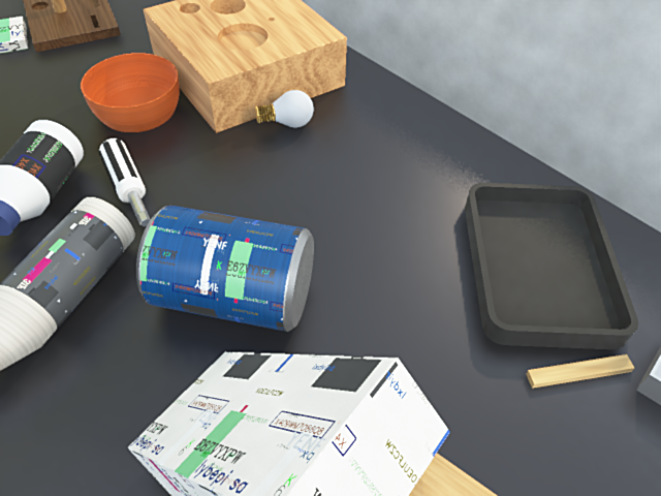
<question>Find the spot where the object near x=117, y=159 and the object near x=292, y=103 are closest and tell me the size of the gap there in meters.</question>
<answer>0.122</answer>
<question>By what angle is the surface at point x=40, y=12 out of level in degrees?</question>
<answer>6</answer>
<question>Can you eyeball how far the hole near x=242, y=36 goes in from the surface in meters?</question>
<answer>0.009</answer>
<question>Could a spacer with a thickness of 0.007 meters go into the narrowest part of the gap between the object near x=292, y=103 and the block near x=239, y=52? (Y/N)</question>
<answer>Y</answer>
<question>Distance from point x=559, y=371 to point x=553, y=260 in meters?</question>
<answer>0.104</answer>
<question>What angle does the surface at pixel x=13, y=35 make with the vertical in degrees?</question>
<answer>89</answer>
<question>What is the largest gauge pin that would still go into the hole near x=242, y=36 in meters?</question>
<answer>0.051</answer>
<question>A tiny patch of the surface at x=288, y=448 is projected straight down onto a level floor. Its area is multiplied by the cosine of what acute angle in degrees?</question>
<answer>45</answer>
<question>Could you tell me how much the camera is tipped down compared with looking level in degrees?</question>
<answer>50</answer>
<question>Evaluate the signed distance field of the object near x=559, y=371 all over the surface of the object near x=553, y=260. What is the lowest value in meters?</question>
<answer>0.008</answer>
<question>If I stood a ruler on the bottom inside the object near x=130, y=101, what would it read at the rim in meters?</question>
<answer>0.034</answer>
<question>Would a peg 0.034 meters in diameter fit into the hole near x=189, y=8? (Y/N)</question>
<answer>N</answer>
